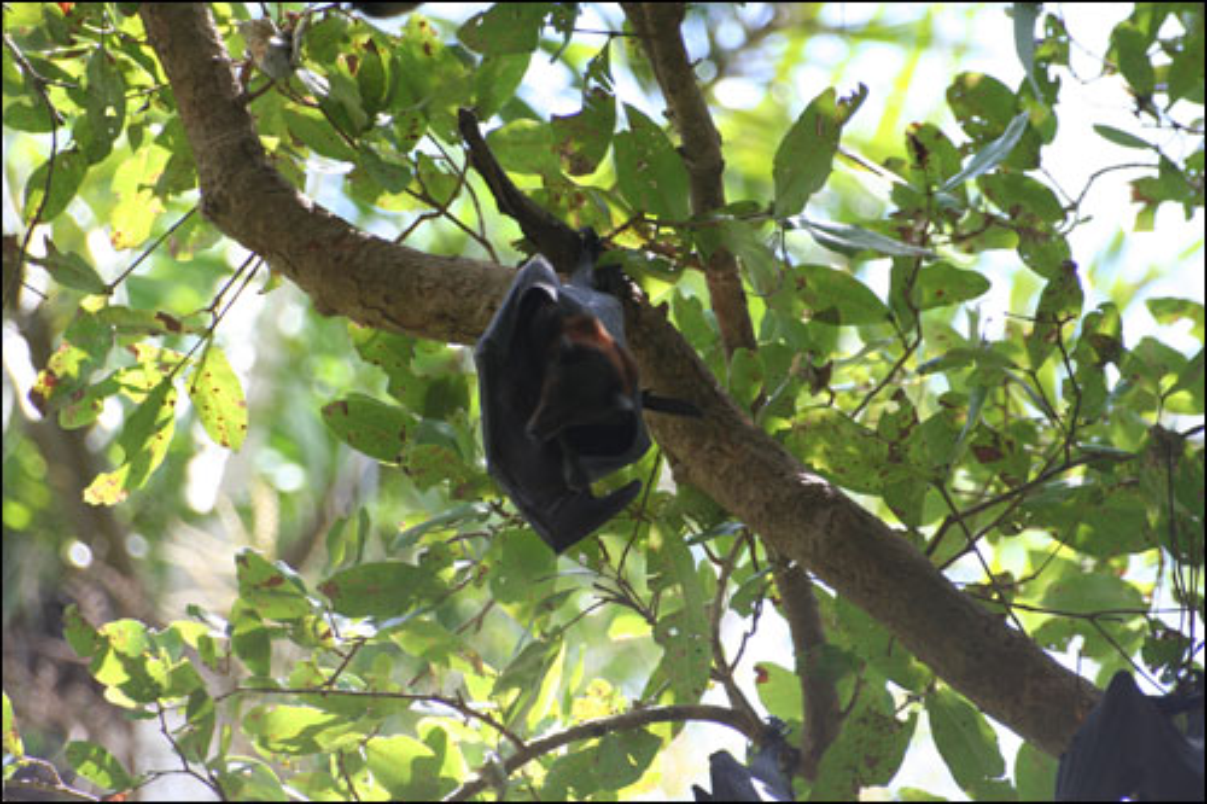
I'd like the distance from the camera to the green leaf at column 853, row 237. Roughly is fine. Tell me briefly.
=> It's roughly 1.7m from the lens.
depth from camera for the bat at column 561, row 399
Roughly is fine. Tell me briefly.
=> 1.4m, roughly.
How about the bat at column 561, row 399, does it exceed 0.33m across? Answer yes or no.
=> no
